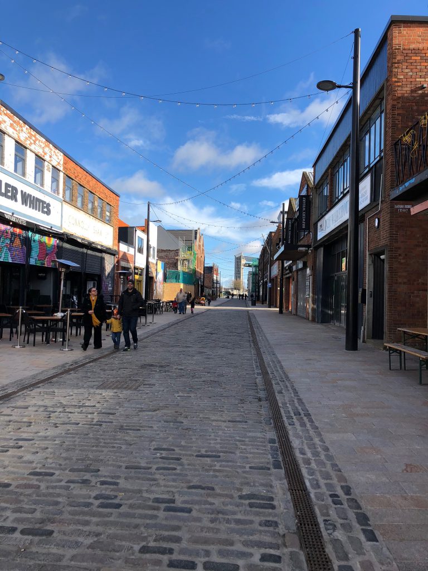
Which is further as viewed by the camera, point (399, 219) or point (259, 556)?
point (399, 219)

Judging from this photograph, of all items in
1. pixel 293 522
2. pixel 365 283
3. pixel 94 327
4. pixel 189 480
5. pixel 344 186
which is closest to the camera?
pixel 293 522

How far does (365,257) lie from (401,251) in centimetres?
224

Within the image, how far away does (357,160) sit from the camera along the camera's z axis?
10.4 m

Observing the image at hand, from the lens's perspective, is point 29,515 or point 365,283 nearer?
point 29,515

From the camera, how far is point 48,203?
17688 millimetres

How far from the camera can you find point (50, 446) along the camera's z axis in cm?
405

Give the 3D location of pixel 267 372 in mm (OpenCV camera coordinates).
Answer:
(1019, 1670, 7922)

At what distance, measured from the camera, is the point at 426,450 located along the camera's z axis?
13.1 feet

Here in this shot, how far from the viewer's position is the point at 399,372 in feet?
25.8

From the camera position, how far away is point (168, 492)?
126 inches

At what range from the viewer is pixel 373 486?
3.28m

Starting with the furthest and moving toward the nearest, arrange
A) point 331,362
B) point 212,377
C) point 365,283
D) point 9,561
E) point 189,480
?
point 365,283, point 331,362, point 212,377, point 189,480, point 9,561

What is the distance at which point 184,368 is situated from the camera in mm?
8258

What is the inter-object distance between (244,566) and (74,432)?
8.89 feet

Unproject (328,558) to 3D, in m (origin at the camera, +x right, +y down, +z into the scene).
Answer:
(0.67, 1.61, 2.43)

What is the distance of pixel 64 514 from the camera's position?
2.84 m

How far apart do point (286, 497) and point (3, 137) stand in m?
15.5

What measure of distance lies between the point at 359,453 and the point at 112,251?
22.3 m

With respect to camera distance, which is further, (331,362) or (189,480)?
(331,362)

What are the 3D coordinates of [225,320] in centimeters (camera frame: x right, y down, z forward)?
(66, 193, 2289)

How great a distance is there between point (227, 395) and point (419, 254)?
7.12 meters

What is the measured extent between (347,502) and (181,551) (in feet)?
4.30
